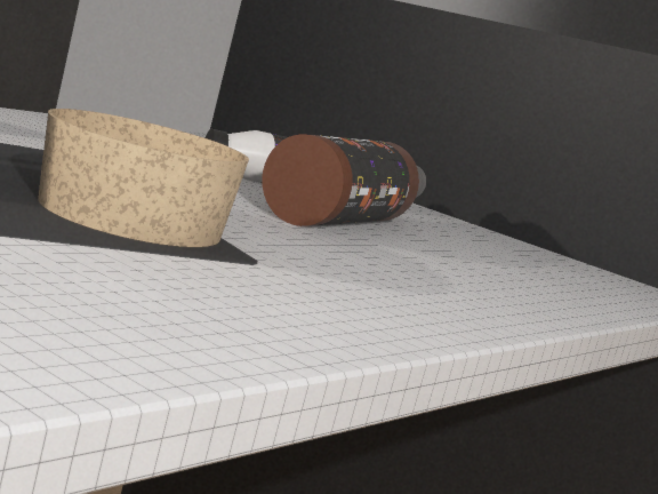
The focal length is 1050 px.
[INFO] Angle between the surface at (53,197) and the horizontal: 84°
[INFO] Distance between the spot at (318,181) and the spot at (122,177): 8.2 inches
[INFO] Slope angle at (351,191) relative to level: 88°
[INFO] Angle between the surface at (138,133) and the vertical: 5°
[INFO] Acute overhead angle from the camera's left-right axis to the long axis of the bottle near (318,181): 63°
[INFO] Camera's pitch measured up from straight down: 80°
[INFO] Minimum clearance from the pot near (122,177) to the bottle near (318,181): 3.8 inches
